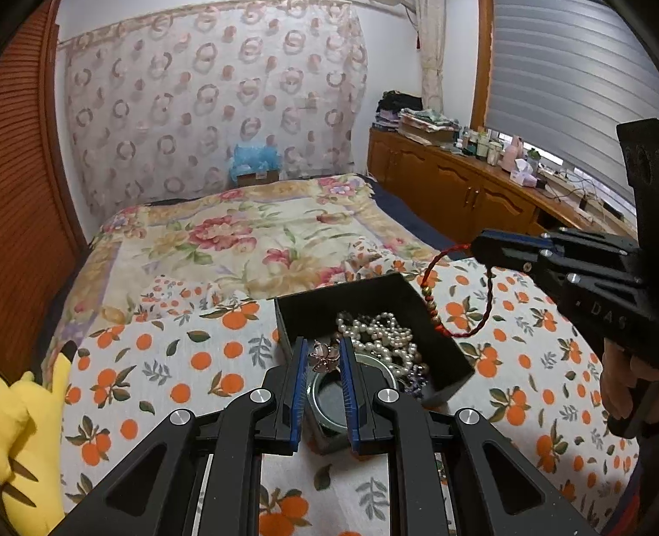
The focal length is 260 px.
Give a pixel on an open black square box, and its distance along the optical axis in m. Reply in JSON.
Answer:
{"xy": [368, 296], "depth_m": 0.259}

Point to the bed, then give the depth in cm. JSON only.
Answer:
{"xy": [162, 365], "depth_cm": 21.3}

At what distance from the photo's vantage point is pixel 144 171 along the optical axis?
148.2 cm

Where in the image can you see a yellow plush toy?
(20,434)

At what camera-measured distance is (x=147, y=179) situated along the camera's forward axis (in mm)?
1528

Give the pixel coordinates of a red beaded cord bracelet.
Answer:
[458,296]

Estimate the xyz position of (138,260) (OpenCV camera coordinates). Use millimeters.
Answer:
(-698, -36, 781)

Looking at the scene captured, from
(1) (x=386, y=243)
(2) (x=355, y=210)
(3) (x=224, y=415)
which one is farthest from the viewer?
(2) (x=355, y=210)

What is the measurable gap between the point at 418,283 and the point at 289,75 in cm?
191.2

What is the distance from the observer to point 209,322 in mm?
259

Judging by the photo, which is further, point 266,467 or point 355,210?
point 355,210

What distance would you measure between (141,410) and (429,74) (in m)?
2.353

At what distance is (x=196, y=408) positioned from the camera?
0.608 feet

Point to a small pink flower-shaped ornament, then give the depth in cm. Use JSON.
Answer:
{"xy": [323, 360], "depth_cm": 12.4}

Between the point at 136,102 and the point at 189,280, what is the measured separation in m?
1.552

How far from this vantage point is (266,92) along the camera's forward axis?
157.0 cm

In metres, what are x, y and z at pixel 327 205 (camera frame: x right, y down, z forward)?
(-0.007, -0.285, 1.186)

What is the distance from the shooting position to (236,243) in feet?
2.948

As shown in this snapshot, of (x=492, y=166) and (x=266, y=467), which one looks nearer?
(x=266, y=467)

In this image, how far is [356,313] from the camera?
0.873 ft

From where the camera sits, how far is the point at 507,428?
0.177m

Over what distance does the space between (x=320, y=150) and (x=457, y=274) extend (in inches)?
72.83
